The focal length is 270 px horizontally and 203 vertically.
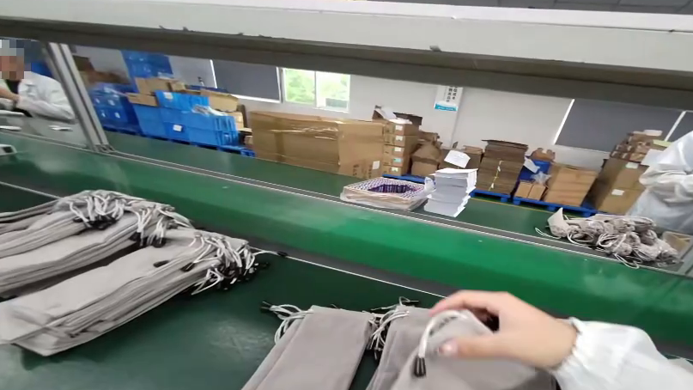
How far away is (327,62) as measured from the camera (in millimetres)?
663

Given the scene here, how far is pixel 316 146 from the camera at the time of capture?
1.361m

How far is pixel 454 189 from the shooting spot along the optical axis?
74.4cm

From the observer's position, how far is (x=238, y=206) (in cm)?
85.3

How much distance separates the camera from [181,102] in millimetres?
5535

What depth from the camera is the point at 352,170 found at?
1427 millimetres

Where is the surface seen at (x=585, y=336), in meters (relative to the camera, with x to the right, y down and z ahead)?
(0.165, 0.134, 0.137)

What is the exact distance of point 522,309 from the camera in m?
0.175

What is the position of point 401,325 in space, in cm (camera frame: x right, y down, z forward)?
(6.4, 21.3, 30.6)

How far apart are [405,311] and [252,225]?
0.519m

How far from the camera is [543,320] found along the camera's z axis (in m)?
0.161

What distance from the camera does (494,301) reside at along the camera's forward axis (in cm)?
18.9

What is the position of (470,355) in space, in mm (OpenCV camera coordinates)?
(89, 160, 169)
